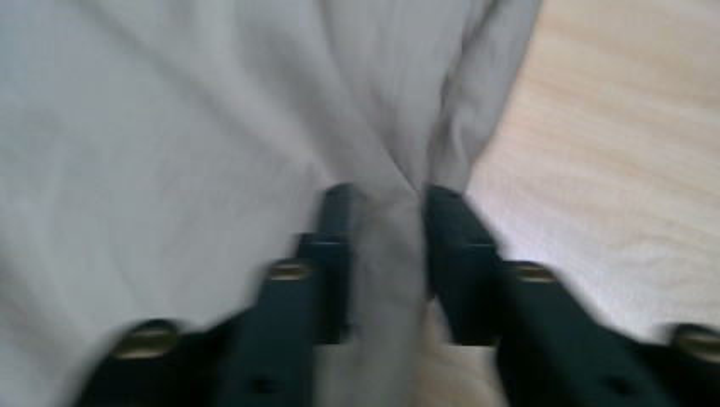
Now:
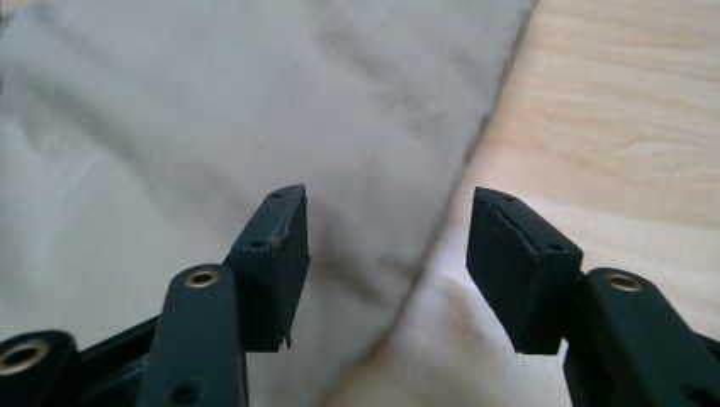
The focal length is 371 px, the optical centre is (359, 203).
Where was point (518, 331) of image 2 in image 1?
on the gripper
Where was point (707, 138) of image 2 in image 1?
[715, 246]
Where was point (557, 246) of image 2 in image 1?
on the gripper
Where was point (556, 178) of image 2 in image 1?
hidden
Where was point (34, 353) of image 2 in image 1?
on the gripper
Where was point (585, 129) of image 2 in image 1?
[575, 218]
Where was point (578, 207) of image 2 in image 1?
hidden
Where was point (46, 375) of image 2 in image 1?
on the gripper
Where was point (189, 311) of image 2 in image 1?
on the gripper
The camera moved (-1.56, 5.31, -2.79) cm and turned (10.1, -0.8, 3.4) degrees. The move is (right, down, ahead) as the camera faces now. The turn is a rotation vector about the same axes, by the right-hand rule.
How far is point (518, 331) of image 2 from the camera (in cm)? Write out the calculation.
Match in image 1: it moves with the camera, so can't triangulate
Depth: about 7.6 cm
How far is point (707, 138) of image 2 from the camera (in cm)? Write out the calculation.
Match in image 1: (715, 246)
Lens distortion: small
Corrected for the turn = (715, 246) rotated by (-10.1, 0.8, -3.4) degrees = (741, 293)
Parallax in y = 293 - 138 = 155 px
Pixels from centre = 293 - 203 = 90 px
Depth = (focal length * move down - pixels from centre * move ahead) / parallax = (371 * 5.31 - 90 * (-2.79)) / 155 = (1970.01 - (-251.1)) / 155 = 2221.11 / 155 = 14.3 cm
